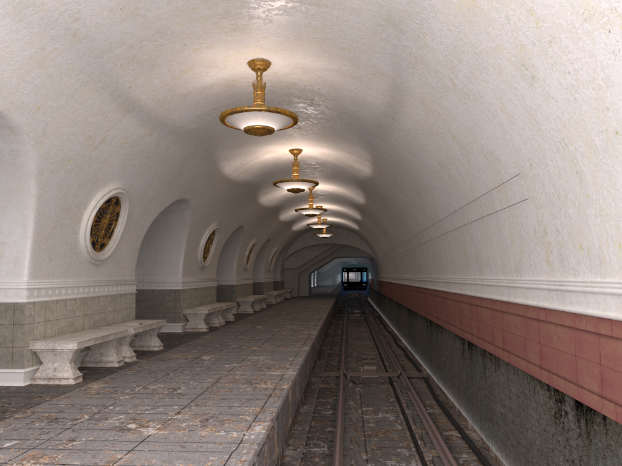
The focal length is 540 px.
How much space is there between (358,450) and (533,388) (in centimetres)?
283

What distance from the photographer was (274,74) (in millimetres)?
7361

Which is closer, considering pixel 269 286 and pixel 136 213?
pixel 136 213

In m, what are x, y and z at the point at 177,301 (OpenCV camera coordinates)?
(-3.06, 1.57, 12.36)

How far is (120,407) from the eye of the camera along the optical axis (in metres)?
5.25

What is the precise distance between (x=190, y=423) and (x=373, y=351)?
513 inches

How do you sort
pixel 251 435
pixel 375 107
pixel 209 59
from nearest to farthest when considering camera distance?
pixel 251 435, pixel 209 59, pixel 375 107

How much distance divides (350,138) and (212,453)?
23.1 feet

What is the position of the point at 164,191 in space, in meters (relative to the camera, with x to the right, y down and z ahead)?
(-2.67, -0.76, 9.84)

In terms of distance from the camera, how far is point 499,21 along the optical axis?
3764mm

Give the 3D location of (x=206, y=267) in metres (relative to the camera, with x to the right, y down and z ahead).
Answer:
(-2.77, 0.91, 14.25)

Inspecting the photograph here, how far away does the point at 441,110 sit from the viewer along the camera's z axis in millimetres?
5909

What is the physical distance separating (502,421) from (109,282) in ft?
20.1

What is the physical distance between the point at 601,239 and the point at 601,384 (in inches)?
40.2

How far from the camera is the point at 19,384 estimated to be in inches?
248

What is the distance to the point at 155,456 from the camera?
12.5ft

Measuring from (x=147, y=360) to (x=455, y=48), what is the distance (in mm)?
6256

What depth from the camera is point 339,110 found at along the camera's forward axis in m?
8.47

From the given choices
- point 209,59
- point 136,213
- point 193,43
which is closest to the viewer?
point 193,43

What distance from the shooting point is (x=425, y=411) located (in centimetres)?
819

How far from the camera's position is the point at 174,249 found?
12.4 metres

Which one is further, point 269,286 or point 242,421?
point 269,286

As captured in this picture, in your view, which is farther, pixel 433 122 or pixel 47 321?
pixel 47 321
